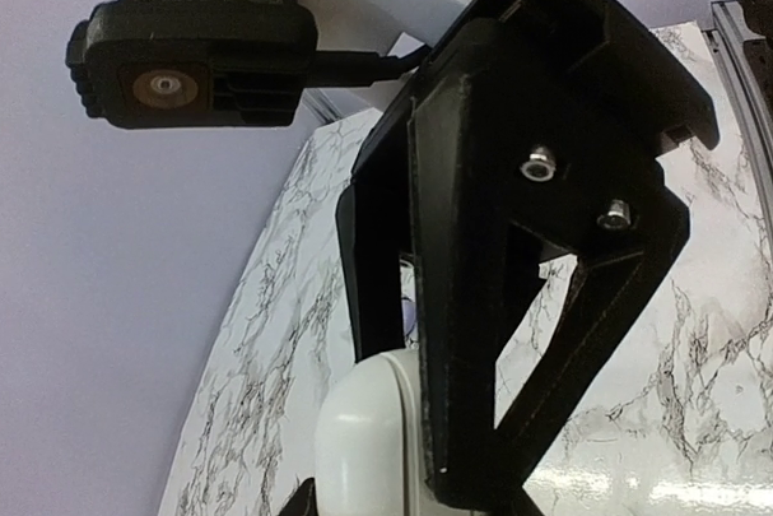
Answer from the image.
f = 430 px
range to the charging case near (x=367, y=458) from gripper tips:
28 mm
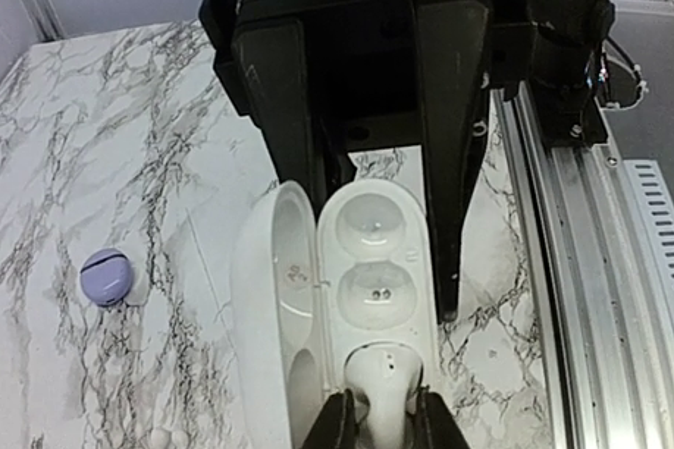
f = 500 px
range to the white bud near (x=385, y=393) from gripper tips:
5 mm
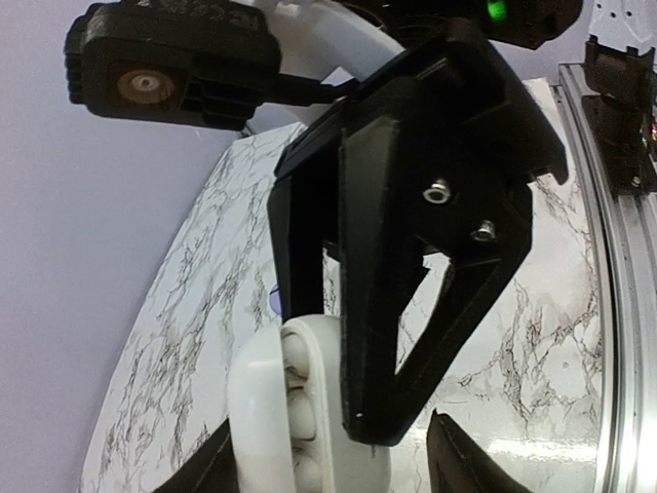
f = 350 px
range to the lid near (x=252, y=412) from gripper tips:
33 mm
